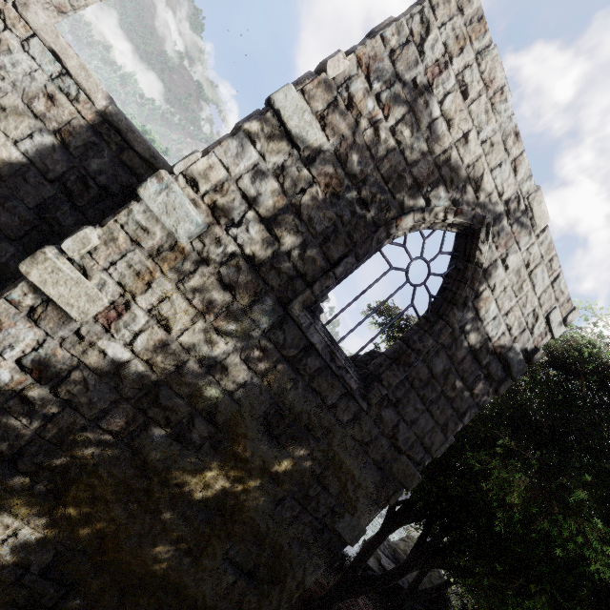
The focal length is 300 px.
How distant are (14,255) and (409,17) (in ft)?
18.8

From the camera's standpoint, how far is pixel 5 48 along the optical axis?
348 centimetres

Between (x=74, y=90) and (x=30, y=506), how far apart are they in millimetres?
4869

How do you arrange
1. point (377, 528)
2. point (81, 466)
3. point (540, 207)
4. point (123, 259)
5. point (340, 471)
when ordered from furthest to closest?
1. point (377, 528)
2. point (540, 207)
3. point (340, 471)
4. point (81, 466)
5. point (123, 259)

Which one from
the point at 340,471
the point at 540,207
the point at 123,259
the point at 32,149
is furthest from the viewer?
the point at 540,207

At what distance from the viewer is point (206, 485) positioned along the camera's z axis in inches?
158

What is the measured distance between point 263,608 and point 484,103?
827cm

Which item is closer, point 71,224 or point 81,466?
point 81,466

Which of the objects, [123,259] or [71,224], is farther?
[71,224]

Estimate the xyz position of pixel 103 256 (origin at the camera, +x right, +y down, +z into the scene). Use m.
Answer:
(-2.06, -0.49, 3.12)

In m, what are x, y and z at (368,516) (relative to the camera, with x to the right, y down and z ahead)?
(1.07, 3.57, 5.16)

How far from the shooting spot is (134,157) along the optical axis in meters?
4.11

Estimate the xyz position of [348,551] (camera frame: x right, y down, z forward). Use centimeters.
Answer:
(305, 1733, 2145)

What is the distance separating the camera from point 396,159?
4047 millimetres

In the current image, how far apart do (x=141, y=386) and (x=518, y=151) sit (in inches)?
248

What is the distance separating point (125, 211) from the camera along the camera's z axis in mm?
3113

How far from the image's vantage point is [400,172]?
4102 mm

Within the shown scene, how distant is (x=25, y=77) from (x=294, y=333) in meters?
4.41

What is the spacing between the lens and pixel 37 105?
12.0 ft

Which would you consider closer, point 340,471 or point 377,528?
point 340,471

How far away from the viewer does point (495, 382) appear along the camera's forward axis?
5629 millimetres

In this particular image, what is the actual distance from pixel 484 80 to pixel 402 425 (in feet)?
17.3

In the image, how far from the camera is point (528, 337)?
225 inches
